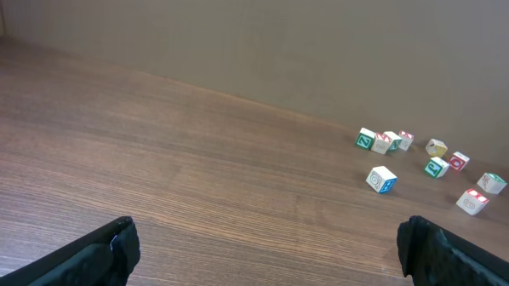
The side-to-side move that centers the gripper on the blue-lettered cube at (380, 179) is 16.8cm to the right.
The z-distance from the camera to the blue-lettered cube at (380, 179) is 43.5cm.
